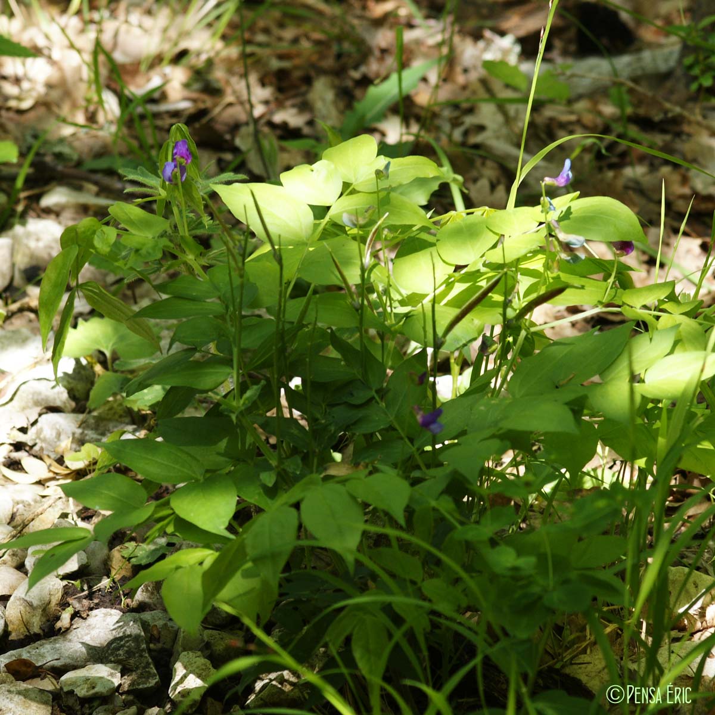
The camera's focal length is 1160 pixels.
Q: Next, the distance between the pointed green leaf near <156, 460> and the white limestone rock near <92, 680>. No need to be exact. Tell me briefly.
A: About 5 inches, straight-line.
Q: What is the distance between the camera and the pointed green leaf near <156, 460>? No need to be exact. Tell me briefly.
A: About 21 inches from the camera.
Q: How far off is the white limestone rock near <92, 680> from whoever took this picture? No need to be exact. Tell me briefly.
A: Depth: 23 inches.
Q: Looking at this photo, would you say the point at <313, 187> is nearer to the camera than the point at <115, 381>?
A: Yes.
Q: 40 inches — is the green leaf near <568, 361> closer than that to the camera?
A: Yes.
Q: Give the depth of the point at <258, 488> relative to the camera. No need to be exact. Answer in a sentence.
A: It's about 21 inches away.
